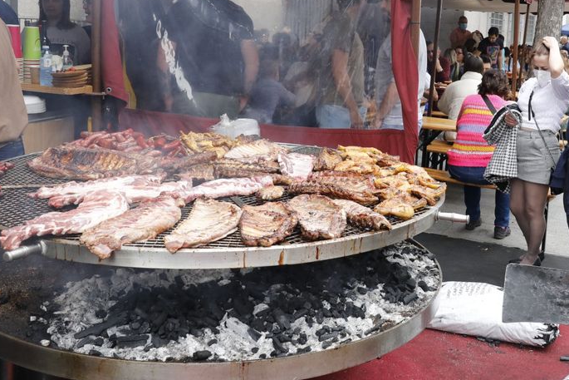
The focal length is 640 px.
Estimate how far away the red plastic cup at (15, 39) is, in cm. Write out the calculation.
Edge pixels: (12, 24), (21, 58)
Physical span ≈ 34.6 cm
Span in the image = √((21 − 12)² + (58 − 24)²) = 35 px
Depth = focal length × physical span ÷ span in the image = 640 × 34.6 ÷ 35 = 632.7 cm
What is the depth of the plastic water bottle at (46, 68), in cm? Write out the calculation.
Edge pixels: (46, 45), (45, 85)
Physical span ≈ 38.0 cm
Span in the image = √((46 − 45)² + (85 − 45)²) = 40 px
Depth = focal length × physical span ÷ span in the image = 640 × 38.0 ÷ 40 = 608.0 cm
